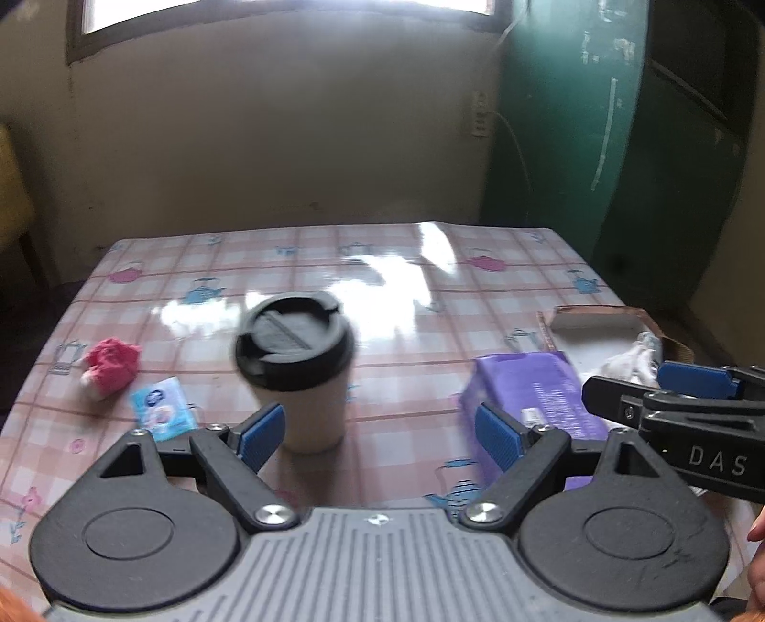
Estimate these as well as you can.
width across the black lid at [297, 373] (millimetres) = 76
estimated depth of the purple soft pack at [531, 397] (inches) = 9.5
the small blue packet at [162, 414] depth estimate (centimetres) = 25.8
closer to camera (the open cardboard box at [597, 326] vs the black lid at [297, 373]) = black lid
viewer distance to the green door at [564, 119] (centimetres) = 70.6
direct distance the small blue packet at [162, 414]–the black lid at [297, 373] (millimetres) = 159
